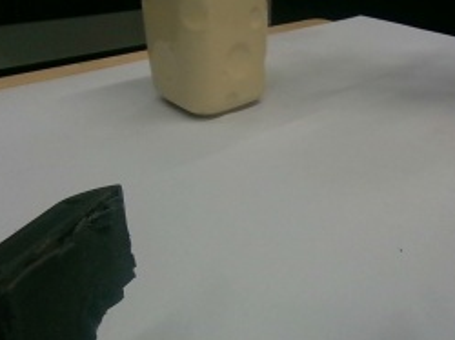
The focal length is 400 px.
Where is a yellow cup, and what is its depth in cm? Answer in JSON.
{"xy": [206, 39], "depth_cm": 30.0}
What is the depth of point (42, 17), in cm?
152.0
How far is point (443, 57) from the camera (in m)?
0.53
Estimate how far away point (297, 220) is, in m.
0.23
